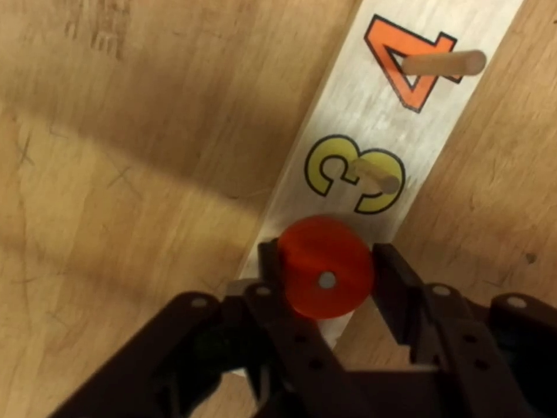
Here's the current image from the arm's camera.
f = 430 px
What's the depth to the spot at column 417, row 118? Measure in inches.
6.6 in from the camera.

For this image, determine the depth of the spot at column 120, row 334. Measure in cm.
Roughly 19.5 cm from the viewpoint.

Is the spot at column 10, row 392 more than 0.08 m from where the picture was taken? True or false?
True.

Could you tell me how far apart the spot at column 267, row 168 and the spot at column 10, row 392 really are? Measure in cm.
~16.4 cm

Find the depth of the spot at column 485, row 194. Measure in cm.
19.4 cm.

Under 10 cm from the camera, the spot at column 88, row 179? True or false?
False.

